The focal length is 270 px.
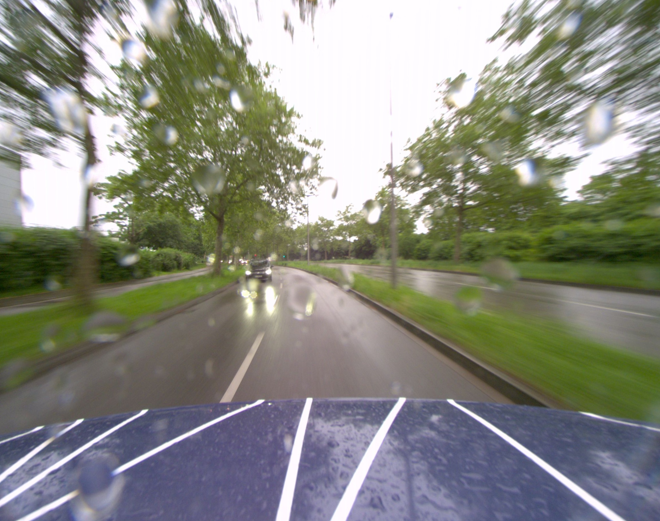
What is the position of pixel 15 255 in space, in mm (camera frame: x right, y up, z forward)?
(-13839, 220, 11014)

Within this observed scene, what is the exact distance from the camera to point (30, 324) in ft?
19.6

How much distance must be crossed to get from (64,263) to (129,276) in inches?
281

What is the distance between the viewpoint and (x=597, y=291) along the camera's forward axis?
33.3 ft

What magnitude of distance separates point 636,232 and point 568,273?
11.3 meters

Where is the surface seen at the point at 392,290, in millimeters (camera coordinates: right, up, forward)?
(1969, -986, 9048)

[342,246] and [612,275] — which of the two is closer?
[612,275]

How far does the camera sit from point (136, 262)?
67.5ft

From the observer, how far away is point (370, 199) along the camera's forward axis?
39.5 meters

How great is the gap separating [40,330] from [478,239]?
1406 inches

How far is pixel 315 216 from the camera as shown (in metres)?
73.5

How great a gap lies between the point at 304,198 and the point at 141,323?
20.1 metres

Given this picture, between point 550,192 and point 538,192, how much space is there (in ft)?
4.94

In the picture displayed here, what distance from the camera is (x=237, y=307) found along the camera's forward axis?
942 cm

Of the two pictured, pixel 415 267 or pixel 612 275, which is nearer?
pixel 612 275

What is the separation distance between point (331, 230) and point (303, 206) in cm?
4863

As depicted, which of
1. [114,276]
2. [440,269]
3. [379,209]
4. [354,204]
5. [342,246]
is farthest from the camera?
[342,246]

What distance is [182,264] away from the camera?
3279 cm

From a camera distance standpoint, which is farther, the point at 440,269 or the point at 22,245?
the point at 440,269

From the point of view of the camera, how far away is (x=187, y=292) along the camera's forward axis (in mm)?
11458

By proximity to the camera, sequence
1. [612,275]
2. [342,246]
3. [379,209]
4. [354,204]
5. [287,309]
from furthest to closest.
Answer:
[342,246]
[354,204]
[379,209]
[612,275]
[287,309]

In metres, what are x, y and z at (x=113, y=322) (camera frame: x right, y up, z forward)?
(-5.52, -1.56, 6.58)

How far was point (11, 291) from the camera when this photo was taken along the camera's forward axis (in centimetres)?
1162
